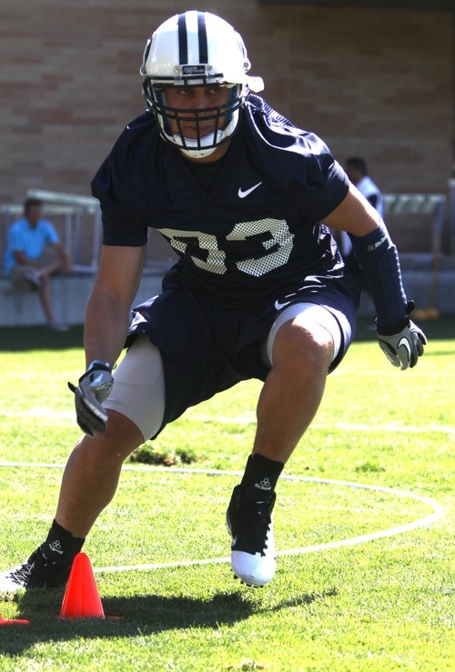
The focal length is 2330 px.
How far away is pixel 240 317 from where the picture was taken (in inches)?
346

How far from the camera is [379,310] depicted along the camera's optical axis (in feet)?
30.1

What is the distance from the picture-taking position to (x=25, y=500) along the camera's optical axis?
432 inches

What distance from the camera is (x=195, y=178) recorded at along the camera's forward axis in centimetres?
844

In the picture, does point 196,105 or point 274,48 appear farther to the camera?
point 274,48

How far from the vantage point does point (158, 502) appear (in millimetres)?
10945

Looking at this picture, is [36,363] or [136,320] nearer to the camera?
[136,320]

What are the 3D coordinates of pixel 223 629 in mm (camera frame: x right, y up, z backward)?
(-13, -906, -7176)

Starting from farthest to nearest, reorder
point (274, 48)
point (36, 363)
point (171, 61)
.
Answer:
point (274, 48)
point (36, 363)
point (171, 61)

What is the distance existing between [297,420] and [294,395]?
0.13 metres

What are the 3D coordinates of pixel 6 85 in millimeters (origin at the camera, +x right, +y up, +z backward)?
(-3586, 4067, -37844)

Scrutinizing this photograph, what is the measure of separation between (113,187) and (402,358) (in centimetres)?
145

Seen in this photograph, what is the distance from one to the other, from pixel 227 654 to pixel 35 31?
31.9 m

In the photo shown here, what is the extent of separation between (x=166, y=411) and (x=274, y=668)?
2.34m

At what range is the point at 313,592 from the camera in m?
7.98

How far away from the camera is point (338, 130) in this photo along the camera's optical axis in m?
40.7

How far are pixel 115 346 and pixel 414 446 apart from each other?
5.69 metres

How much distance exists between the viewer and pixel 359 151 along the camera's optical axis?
41031 millimetres

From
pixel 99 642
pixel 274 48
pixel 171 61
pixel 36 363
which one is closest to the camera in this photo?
pixel 99 642

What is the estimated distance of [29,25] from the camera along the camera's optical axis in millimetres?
37812

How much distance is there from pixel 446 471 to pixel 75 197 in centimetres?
2369

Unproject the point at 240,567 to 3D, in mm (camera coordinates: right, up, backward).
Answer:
(45, -784, -7871)

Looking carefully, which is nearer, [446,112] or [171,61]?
[171,61]
